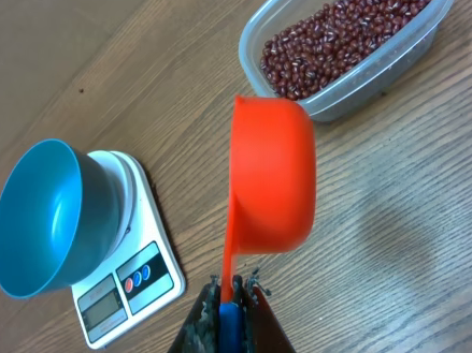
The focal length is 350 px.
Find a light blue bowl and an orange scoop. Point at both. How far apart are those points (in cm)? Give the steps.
Light blue bowl: pixel (56, 221), depth ≈ 43.8 cm
Orange scoop: pixel (271, 209), depth ≈ 9.6 cm
Difference across the image ≈ 24.6 cm
Depth difference = 43.8 - 9.6 = 34.2 cm
Distance = √(difference across the image² + depth difference²) = √(24.6² + 34.2²) = 42.1 cm
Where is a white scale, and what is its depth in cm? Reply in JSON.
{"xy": [134, 283], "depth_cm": 37.8}
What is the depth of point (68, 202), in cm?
43.8
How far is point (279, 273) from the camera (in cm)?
31.5
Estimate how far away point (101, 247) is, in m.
0.356
